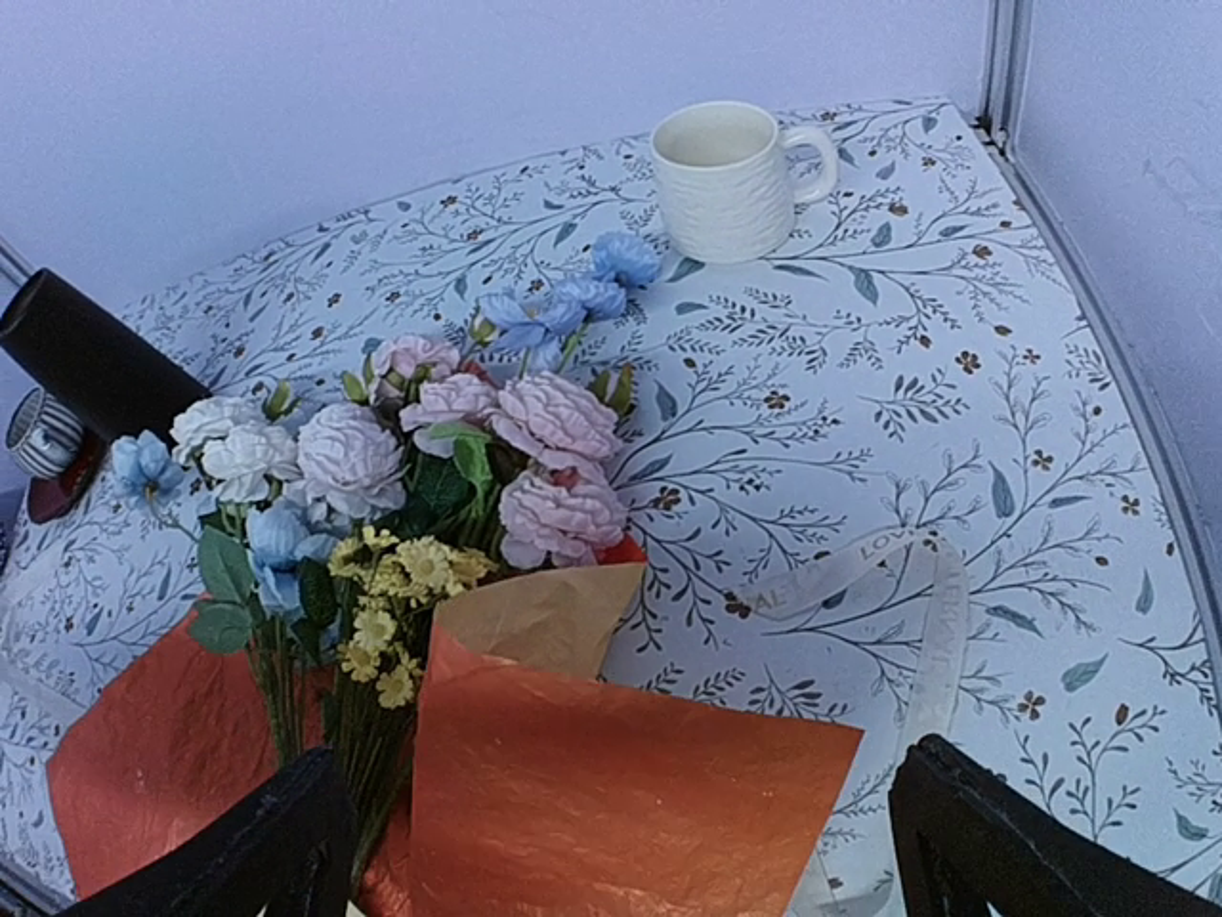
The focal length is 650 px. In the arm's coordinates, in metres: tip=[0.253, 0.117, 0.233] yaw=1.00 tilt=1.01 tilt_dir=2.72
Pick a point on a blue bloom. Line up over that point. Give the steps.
Blue bloom: at (625, 258)
Going straight down, the gripper lands at: (714, 796)
Gap right in the image ≈ -0.036 m
Gap up in the image ≈ 0.336 m
Image right, in the arm's axes = (cos(yaw), sin(yaw)) = (cos(1.00), sin(1.00)) = (0.540, 0.841)
Image up, in the arm's axes = (-sin(yaw), cos(yaw)) = (-0.841, 0.540)
Move = gap right × image right + gap up × image up = -0.036 × (0.540, 0.841) + 0.336 × (-0.841, 0.540) = (-0.302, 0.151) m
Goal = tip + move = (0.253, 0.117) + (-0.302, 0.151) = (-0.049, 0.268) m
Distance to move = √((-0.302)² + 0.151²) = 0.338 m
Lined up before the move (within 0.02 m)? 0.338 ≥ 0.02, so no
